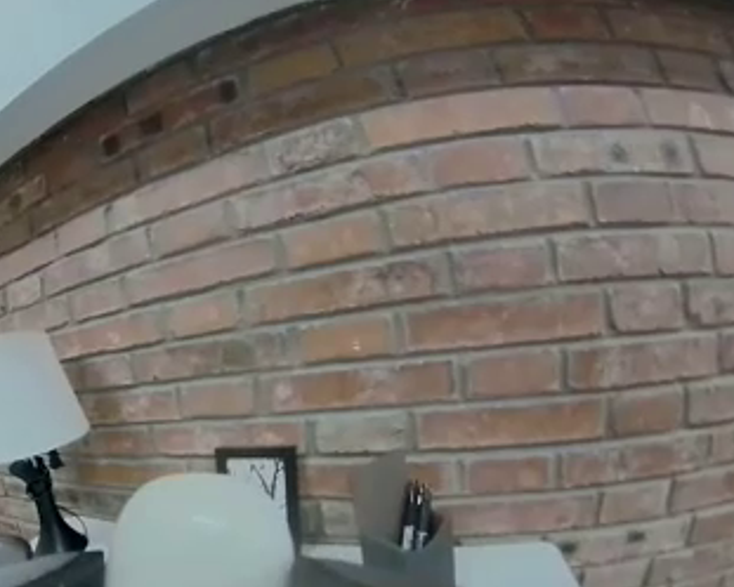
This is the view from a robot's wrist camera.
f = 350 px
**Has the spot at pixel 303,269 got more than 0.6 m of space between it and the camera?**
no

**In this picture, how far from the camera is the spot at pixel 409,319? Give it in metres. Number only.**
0.427

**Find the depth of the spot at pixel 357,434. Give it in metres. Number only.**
0.421

